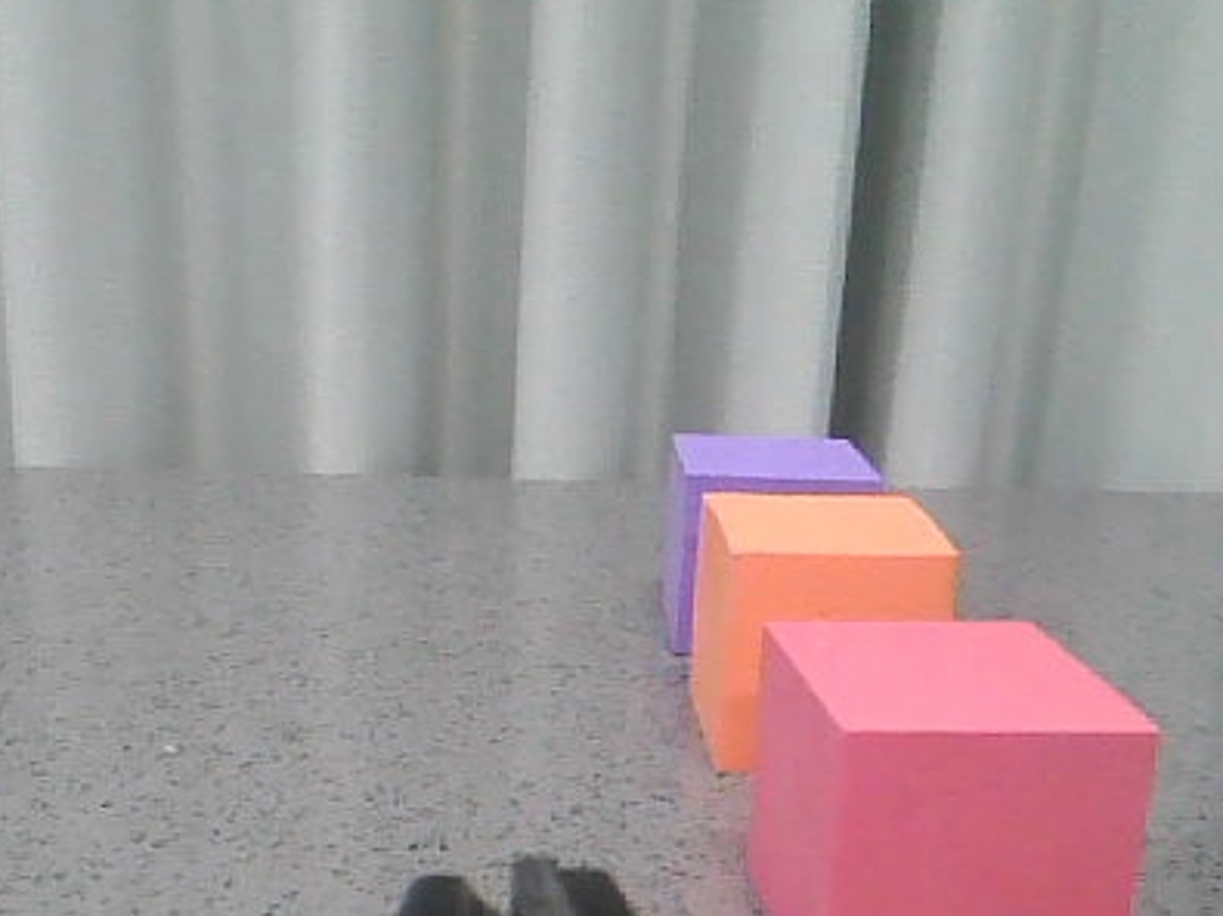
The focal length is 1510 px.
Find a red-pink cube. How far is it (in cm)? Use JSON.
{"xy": [952, 775], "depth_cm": 28.4}
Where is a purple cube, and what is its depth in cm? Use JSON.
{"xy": [710, 462], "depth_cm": 48.7}
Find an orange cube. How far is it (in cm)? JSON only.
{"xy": [781, 555], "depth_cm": 38.6}
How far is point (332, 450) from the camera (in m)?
0.717
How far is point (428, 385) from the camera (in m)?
0.736
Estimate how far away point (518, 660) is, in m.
0.483
